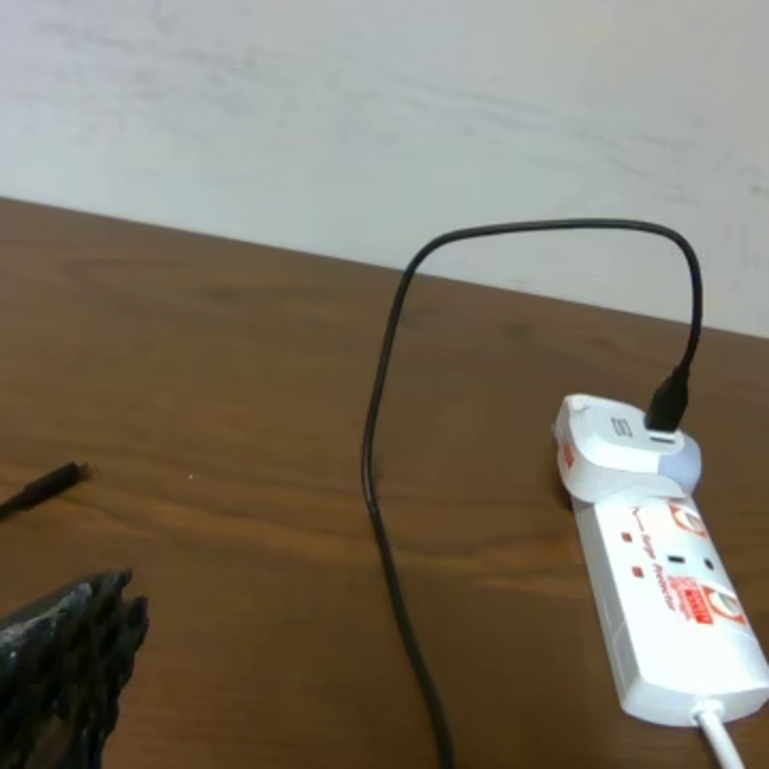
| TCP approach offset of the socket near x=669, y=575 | 0.184 meters |
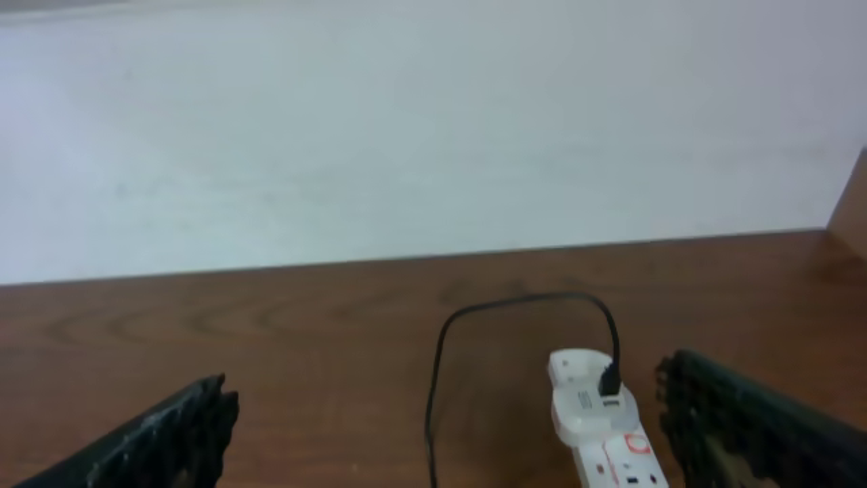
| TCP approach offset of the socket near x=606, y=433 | 0.195 meters |
